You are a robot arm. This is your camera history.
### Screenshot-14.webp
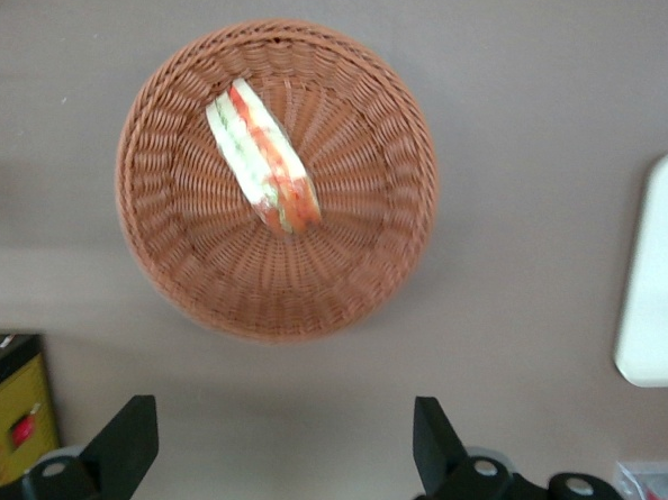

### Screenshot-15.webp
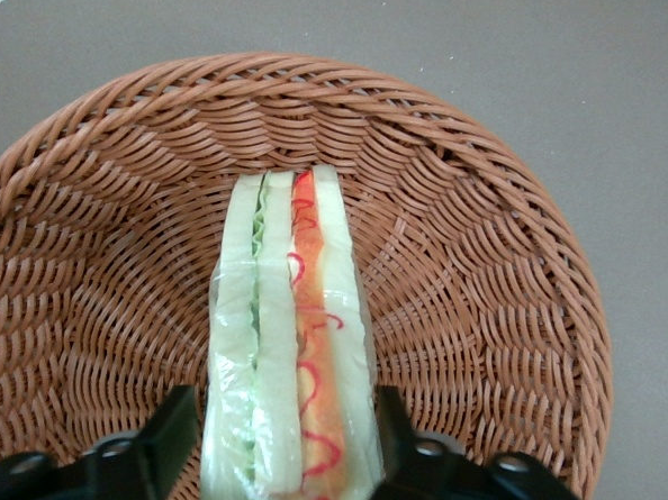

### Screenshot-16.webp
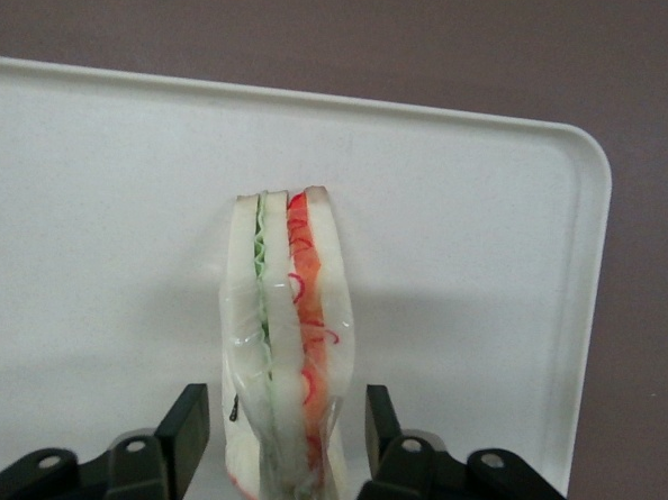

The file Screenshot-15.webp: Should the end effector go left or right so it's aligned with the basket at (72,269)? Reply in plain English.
Hmm, left.
